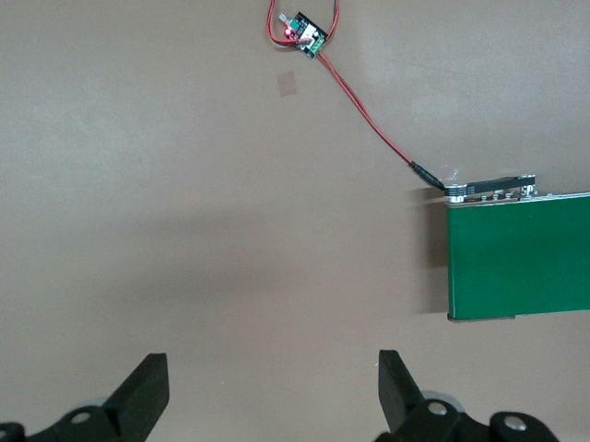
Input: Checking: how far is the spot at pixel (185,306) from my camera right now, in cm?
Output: About 55.4 centimetres from the camera.
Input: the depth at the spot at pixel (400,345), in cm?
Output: I'd estimate 55.0 centimetres.
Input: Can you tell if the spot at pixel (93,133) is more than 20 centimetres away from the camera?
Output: Yes.
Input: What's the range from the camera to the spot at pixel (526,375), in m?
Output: The depth is 0.550 metres.
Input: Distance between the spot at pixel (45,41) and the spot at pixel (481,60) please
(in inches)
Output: Best guess: 22.9 inches.
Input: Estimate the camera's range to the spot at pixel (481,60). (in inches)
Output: The depth is 18.1 inches.
